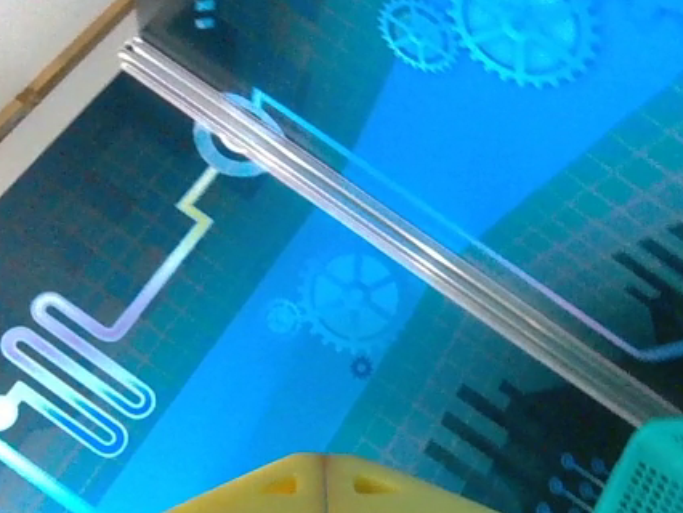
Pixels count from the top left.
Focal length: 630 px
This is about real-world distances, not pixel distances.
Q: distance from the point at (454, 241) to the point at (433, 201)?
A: 3.1 inches
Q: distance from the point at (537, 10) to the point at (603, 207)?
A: 8.7 inches
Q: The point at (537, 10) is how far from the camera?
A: 18.7 inches
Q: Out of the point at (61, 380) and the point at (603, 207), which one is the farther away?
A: the point at (61, 380)
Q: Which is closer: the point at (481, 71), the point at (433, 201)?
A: the point at (481, 71)
